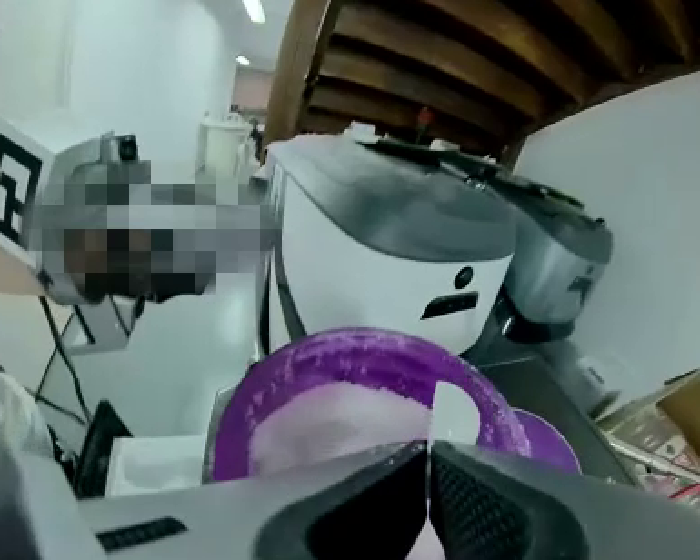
At what distance from the camera does the spot at pixel 535,66 appear? Report lengths in centimetres.
I'd estimate 83.9 cm.
At what distance from the camera does the spot at pixel 575,102 appear? Report lengths in centimetres.
I'd estimate 95.8 cm.
At what distance from the camera does the spot at pixel 659,117 appear? Report lengths in centimetres.
I'd estimate 59.5 cm.
At what distance from the camera does the spot at pixel 435,57 appear? Report lengths in centimetres.
I'd estimate 99.7 cm.
At what distance from the camera does the spot at pixel 599,199 appear? Report lengths in centimetres.
I'd estimate 93.1 cm.
At what distance from the camera does the spot at pixel 315,222 appear? Report lengths in centimetres.
I'd estimate 46.6 cm.
i need the depth for the spot at pixel 377,164
Report lengths in centimetres.
Estimated at 46.7 cm.
If I drew a straight line from the spot at pixel 599,199 to the spot at pixel 377,164, how long would it be? Report lengths in centimetres.
Straight line: 120.3 cm.
